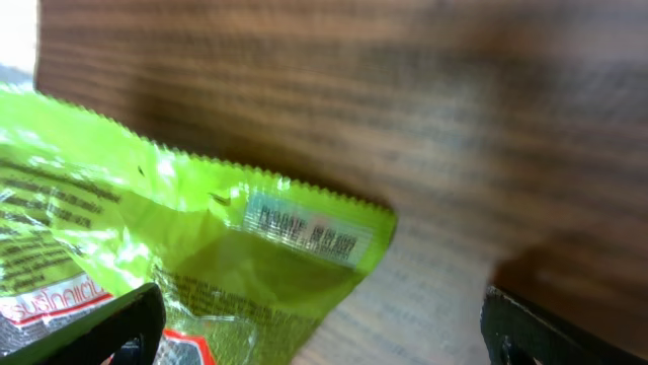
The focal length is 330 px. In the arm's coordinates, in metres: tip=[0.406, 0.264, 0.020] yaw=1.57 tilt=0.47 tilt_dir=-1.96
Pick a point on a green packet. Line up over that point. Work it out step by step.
Green packet: pixel (129, 213)
Going straight down, the gripper lands at: (341, 274)
Offset right in the image ≈ -0.073 m
Offset up in the image ≈ 0.017 m
Image right, in the arm's axes = (cos(yaw), sin(yaw)) = (cos(1.57), sin(1.57)) = (0.001, 1.000)
Image up, in the arm's axes = (-sin(yaw), cos(yaw)) = (-1.000, 0.001)
Move = offset right * image right + offset up * image up = -0.073 * (0.001, 1.000) + 0.017 * (-1.000, 0.001) = (-0.017, -0.073) m
Target = tip + move = (0.406, 0.264) + (-0.017, -0.073) = (0.389, 0.191) m
Length of the move = sqrt((-0.017)^2 + (-0.073)^2) = 0.075 m
Already lined up (within 0.02 m)? 0.075 >= 0.02, so no
